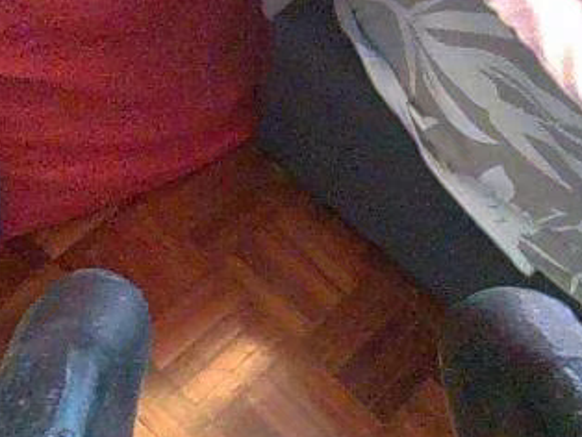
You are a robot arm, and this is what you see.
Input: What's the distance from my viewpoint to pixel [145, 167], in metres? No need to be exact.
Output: 0.83 m
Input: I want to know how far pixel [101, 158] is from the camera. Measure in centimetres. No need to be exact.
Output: 77 cm
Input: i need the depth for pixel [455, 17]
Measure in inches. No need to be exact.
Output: 23 in
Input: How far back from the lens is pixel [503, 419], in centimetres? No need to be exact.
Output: 9 cm
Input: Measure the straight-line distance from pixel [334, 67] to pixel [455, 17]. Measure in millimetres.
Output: 151 mm
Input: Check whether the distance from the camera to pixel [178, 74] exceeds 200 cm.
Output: no
